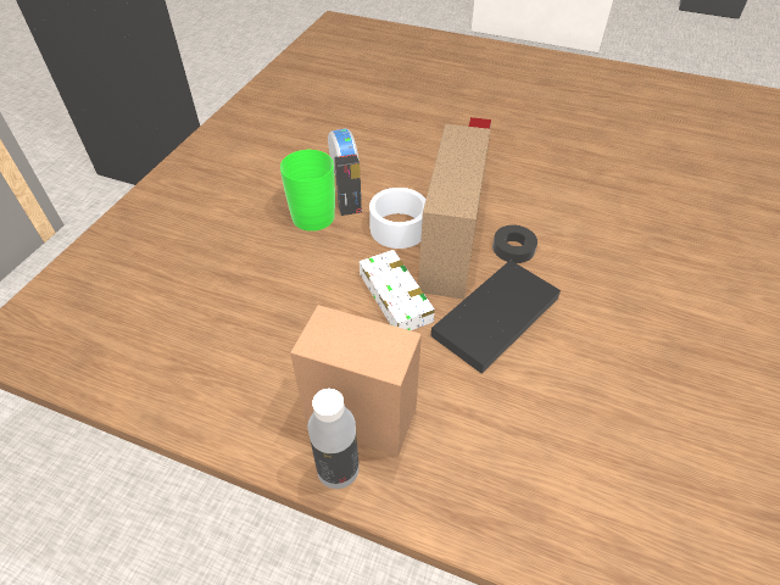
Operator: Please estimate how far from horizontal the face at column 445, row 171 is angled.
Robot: 0°
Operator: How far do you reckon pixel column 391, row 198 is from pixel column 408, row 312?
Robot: 240 mm
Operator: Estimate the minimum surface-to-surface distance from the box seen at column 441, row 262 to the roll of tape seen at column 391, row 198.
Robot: 8 mm
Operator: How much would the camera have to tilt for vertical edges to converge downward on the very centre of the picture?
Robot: 41°
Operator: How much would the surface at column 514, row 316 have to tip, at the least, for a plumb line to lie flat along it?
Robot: 90°
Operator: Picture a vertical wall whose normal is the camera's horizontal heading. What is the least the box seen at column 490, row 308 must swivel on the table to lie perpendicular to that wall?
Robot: 44°
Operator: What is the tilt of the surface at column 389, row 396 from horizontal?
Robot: 90°
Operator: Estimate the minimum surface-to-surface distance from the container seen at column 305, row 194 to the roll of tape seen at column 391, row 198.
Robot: 59 mm
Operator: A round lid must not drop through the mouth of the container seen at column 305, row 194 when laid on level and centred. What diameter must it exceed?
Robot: 79 mm
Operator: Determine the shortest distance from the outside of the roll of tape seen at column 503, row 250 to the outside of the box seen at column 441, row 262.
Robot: 31 mm
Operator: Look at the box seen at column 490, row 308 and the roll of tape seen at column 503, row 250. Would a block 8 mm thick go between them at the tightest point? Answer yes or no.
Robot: Yes
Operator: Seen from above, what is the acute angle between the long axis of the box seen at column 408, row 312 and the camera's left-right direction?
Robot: 64°
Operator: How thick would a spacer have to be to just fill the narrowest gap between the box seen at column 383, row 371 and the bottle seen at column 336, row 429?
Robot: 13 mm
